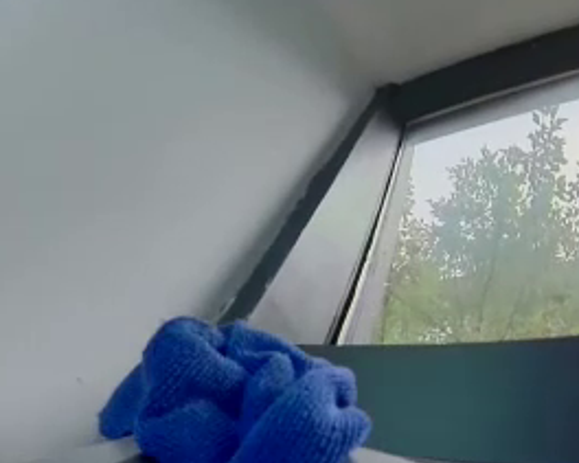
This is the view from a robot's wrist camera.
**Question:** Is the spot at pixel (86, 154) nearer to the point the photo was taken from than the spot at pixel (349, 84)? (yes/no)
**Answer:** Yes

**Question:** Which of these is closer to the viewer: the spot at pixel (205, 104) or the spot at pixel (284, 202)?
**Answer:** The spot at pixel (205, 104)

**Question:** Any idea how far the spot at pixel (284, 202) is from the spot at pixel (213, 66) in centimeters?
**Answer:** 15.5 centimeters

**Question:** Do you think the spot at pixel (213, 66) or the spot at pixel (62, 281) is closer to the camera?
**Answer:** The spot at pixel (62, 281)

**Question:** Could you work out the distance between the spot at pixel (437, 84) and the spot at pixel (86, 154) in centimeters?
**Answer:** 78.7 centimeters

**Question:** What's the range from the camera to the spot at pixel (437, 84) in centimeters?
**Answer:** 74.2 centimeters

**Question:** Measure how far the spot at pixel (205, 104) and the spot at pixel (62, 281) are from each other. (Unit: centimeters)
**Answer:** 20.2 centimeters

